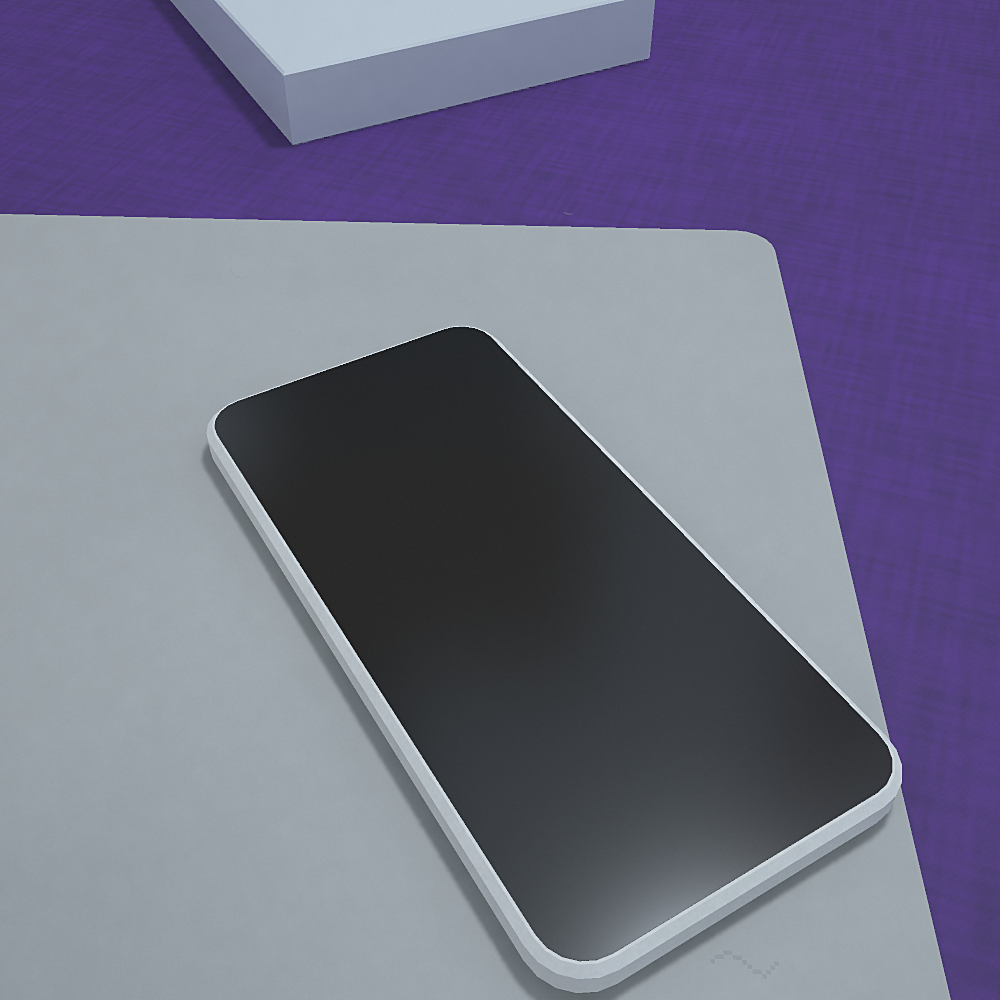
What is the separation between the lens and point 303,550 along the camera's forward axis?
23.2 cm

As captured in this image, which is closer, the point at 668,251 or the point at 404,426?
the point at 404,426

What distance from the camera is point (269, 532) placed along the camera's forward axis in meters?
0.237

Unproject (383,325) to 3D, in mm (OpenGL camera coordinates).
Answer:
(-30, 45, -299)

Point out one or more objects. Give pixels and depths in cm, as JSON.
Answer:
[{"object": "phone", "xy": [549, 653], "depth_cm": 21.3}]

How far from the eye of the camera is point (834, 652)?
224 mm

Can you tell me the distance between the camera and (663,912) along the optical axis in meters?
0.178

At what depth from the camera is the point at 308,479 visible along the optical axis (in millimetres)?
246

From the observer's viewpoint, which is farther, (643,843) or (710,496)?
(710,496)

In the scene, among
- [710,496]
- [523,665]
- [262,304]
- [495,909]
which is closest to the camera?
[495,909]

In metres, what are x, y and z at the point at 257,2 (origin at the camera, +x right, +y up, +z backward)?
(-0.080, 0.165, -0.387)

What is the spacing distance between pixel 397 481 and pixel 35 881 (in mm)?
102

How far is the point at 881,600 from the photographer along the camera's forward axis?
234 mm

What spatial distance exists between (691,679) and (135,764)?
0.328ft

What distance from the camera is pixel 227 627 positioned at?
0.749 ft

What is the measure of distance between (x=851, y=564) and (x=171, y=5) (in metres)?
0.348

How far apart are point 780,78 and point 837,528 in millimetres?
217

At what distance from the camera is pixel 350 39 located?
1.201 ft
